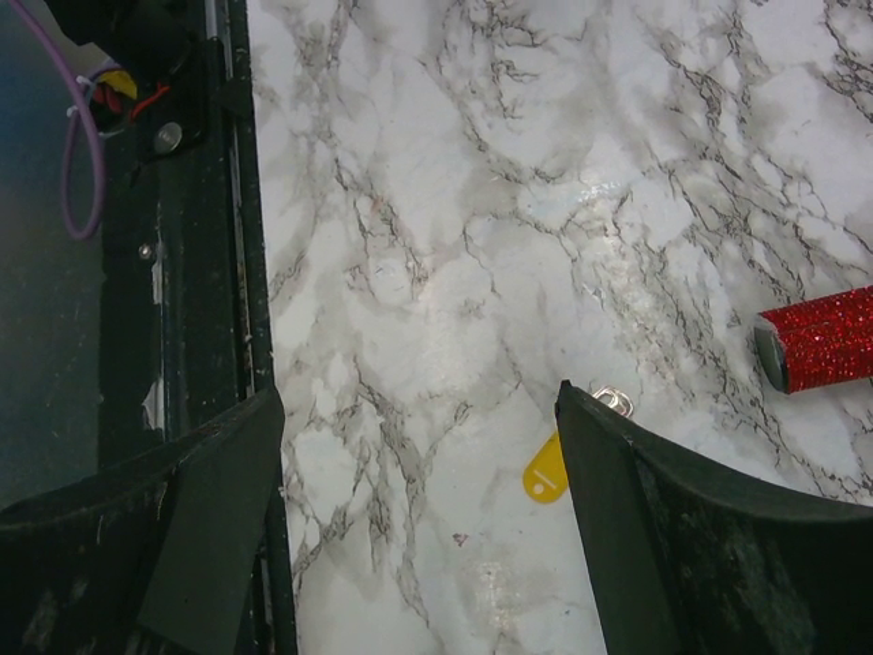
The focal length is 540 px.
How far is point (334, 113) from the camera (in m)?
0.401
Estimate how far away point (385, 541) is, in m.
0.304
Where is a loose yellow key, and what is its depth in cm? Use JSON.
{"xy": [544, 468], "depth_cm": 28.4}
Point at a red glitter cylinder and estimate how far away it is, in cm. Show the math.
Pixel: (819, 337)
Opposite edges: (811, 301), (827, 384)
Size in the image = sqrt((827 - 811)^2 + (384 - 301)^2) = 85 px
Physical size: about 3.7 cm
Depth = focal length * physical size / size in the image = 540 * 3.7 / 85 = 23.5 cm
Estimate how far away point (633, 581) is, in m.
0.093
